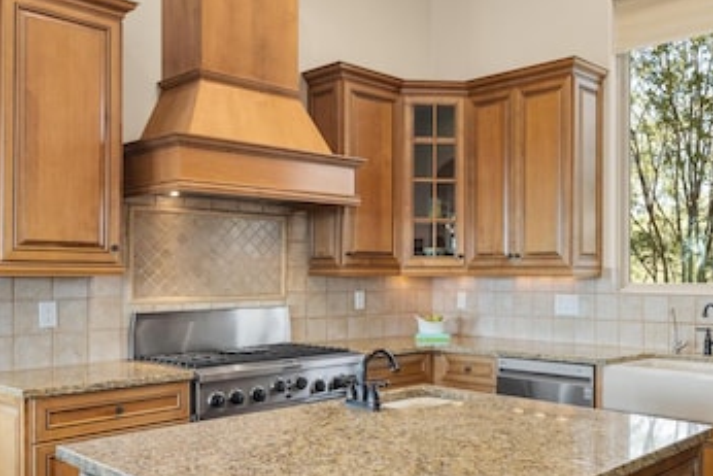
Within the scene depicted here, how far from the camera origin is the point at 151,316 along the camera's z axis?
391 cm

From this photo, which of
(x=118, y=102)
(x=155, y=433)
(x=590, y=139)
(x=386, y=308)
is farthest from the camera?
(x=386, y=308)

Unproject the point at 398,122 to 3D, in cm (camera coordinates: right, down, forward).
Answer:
(27, -72, 466)

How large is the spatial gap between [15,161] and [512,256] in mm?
2549

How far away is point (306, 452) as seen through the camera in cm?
179

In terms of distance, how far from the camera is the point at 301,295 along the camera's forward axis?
456 centimetres

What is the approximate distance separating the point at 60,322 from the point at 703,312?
10.5 feet

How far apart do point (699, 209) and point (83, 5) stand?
3.21 m

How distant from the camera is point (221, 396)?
3376 mm

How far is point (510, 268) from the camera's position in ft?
14.2

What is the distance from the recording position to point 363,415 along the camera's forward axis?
2.22 meters

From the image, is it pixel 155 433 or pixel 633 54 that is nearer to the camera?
pixel 155 433

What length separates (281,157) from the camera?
3.75 m

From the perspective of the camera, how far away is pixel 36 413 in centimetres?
293

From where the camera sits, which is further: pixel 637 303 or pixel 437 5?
pixel 437 5

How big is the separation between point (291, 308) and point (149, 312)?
880 millimetres

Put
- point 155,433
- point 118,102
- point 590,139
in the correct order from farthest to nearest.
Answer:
point 590,139 → point 118,102 → point 155,433

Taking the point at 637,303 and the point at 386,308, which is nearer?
the point at 637,303

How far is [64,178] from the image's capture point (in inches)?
130

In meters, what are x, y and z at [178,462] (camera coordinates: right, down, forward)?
(-0.39, 0.50, 1.72)

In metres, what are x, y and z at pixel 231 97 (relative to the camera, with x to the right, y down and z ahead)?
(-0.58, -0.66, 3.71)

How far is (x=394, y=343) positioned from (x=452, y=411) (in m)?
2.41

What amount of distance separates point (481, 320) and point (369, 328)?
0.75m
